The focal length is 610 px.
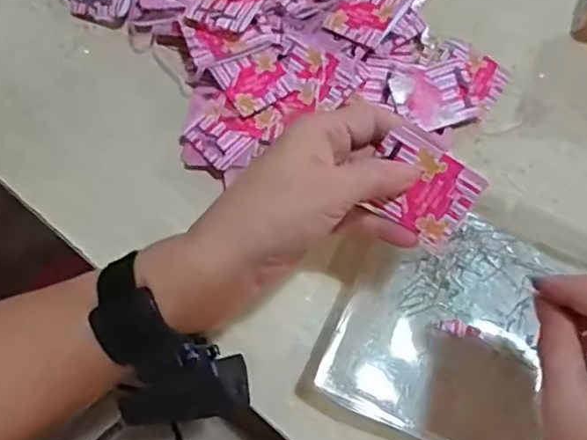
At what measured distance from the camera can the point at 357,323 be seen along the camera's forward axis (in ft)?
1.382

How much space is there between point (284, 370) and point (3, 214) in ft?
1.332

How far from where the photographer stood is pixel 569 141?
461 millimetres

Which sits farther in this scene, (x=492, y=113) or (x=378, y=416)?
(x=492, y=113)

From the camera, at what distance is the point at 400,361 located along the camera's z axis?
41.3 centimetres

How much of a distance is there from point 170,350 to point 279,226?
9.6 cm

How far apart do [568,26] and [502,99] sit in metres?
0.083

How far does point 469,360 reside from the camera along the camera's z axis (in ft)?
1.334

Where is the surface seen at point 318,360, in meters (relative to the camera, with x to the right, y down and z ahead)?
(0.017, 0.098, 0.414)

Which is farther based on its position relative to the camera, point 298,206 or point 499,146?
point 499,146

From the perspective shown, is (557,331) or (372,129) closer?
(557,331)

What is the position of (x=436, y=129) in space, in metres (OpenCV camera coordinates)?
(0.106, -0.065, 0.455)

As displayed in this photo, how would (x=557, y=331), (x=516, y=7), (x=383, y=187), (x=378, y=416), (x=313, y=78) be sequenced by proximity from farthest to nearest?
1. (x=516, y=7)
2. (x=313, y=78)
3. (x=378, y=416)
4. (x=383, y=187)
5. (x=557, y=331)

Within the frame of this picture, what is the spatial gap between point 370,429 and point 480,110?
9.68 inches

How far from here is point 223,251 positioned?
297 millimetres

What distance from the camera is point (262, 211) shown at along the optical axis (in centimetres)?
29.3

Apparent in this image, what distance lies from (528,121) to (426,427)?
240 millimetres

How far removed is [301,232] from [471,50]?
0.825 feet

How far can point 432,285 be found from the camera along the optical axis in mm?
425

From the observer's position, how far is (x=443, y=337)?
16.31 inches

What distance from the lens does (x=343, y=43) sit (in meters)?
0.464

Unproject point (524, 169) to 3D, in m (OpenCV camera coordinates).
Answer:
(0.171, -0.036, 0.452)

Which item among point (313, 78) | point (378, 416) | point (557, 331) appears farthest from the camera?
point (313, 78)
